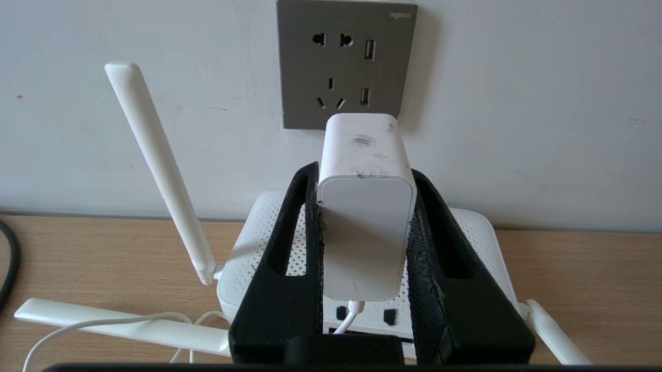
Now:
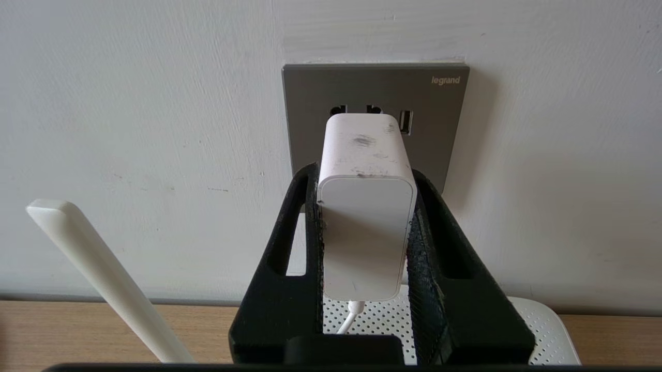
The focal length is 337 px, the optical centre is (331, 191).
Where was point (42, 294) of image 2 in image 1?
[56, 213]
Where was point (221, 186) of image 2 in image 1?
[222, 106]
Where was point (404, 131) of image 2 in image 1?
[369, 59]
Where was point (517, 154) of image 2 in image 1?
[457, 82]
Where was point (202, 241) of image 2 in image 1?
[204, 158]
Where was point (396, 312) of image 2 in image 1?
hidden
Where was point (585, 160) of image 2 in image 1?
[507, 88]
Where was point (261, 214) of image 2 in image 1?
[255, 132]
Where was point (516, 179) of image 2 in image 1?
[457, 103]
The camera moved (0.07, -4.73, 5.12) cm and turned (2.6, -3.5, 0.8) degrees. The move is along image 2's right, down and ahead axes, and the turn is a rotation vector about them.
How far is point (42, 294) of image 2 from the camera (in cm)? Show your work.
Match in image 1: (56, 213)
Lens distortion: small
With the camera's turn undone = (56, 213) rotated by (-2.6, 3.5, -0.8) degrees = (88, 231)
Parallax in y = 231 - 294 = -63 px
Pixels from centre = 231 - 191 = 40 px
Depth = (focal length × move down - pixels from centre × move ahead) / parallax = (337 × (-4.73) - 40 × 5.12) / (-63) = (-1594.01 - 204.8) / (-63) = -1798.81 / (-63) = 28.6 cm
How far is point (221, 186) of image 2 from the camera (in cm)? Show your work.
Match in image 1: (222, 106)
Lens distortion: small
With the camera's turn undone = (222, 106) rotated by (-2.6, 3.5, -0.8) degrees = (244, 125)
Parallax in y = 125 - 186 = -61 px
Pixels from centre = 125 - 191 = -66 px
Depth = (focal length × move down - pixels from centre × move ahead) / parallax = (337 × (-4.73) - (-66) × 5.12) / (-61) = (-1594.01 - (-337.92)) / (-61) = -1256.09 / (-61) = 20.6 cm
